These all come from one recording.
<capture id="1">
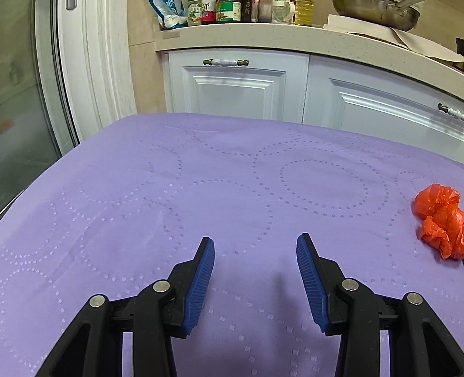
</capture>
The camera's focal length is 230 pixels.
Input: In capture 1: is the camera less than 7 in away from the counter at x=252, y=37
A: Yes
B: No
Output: B
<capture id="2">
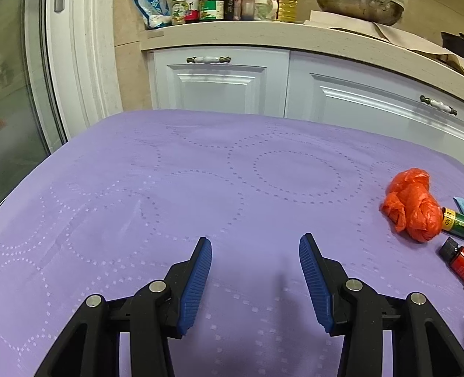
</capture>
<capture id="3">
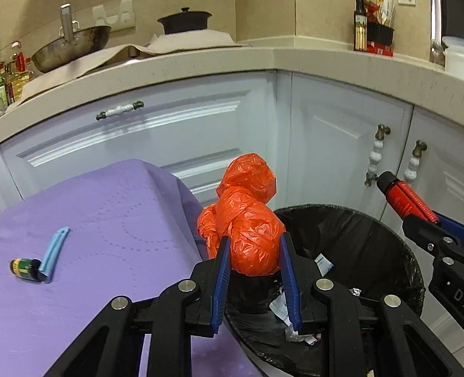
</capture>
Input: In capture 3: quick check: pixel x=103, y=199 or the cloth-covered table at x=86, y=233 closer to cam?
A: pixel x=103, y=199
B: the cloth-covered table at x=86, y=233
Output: B
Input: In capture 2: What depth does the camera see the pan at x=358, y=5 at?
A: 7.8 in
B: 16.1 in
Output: B
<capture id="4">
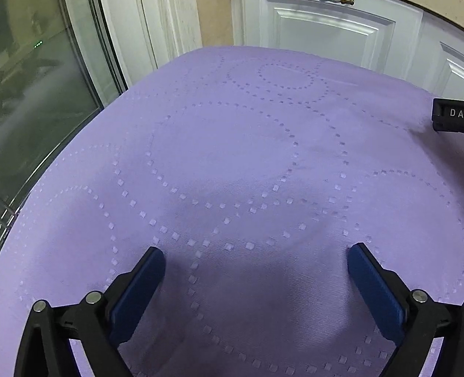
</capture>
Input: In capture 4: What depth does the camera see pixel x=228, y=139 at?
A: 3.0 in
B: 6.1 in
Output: B
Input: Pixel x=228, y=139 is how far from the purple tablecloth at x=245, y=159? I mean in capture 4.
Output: 0.9 in.
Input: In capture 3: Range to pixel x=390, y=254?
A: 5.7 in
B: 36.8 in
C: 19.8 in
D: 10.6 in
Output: D
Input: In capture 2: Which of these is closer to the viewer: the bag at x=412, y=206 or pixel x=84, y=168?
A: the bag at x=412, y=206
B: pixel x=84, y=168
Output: A
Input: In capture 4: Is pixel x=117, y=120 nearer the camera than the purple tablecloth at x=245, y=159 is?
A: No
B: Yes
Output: A
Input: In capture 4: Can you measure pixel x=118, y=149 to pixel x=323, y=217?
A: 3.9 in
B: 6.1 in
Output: B
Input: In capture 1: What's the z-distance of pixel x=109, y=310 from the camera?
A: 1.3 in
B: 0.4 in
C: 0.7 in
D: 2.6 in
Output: D
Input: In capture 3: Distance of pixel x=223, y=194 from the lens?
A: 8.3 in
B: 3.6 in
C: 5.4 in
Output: C
